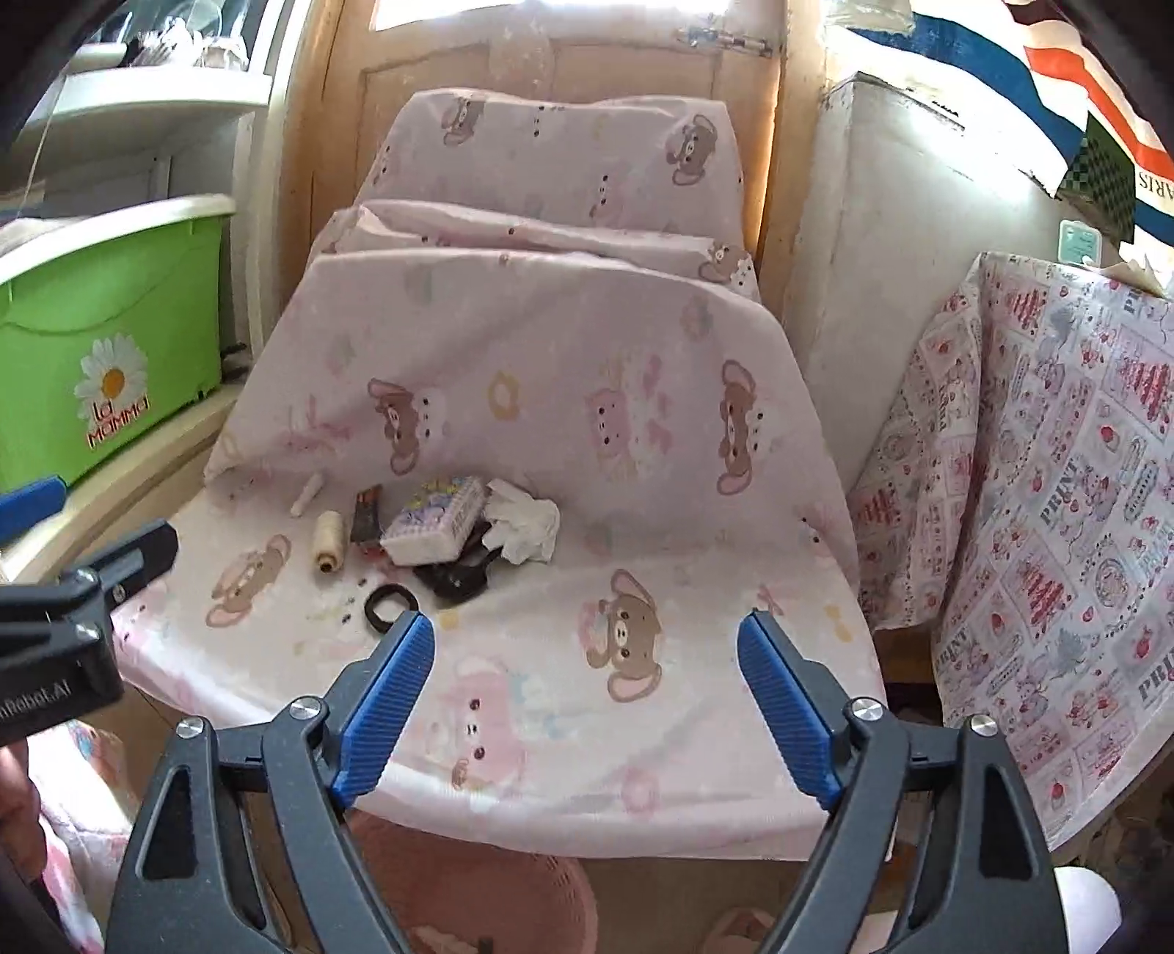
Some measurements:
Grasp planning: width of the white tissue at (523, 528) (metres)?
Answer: 0.054 m
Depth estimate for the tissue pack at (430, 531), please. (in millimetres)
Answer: 269 mm
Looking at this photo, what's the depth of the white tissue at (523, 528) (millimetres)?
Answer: 306 mm
